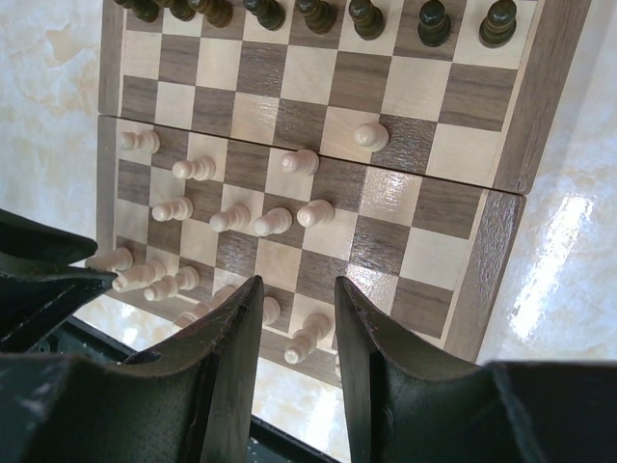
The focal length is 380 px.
Query: If you slide a card upward over the picture from the bottom, which of the dark pawn at pixel (497,28) or the pale pawn at pixel (318,212) disappears later?
Result: the dark pawn
Query: A robot computes the horizontal offset from the pale pawn at pixel (318,212) to the dark pawn at pixel (497,28) in image pixels, with x increasing rightward. Is that offset positive or negative?
Result: positive
Query: A scanner reads this picture one horizontal line at a time, beginning with the bottom line. Which of the pale pawn at pixel (318,212) or the dark pawn at pixel (497,28) does it reach first?
Result: the pale pawn
Query: A robot computes the horizontal offset from the pale pawn at pixel (318,212) to the dark pawn at pixel (497,28) in image pixels, with x increasing rightward. Is that offset positive or negative?
Result: positive
Query: If you cut the photo in half but wanted to keep the part of the board at pixel (422,243), which half would you throw away, right or left?
Result: left
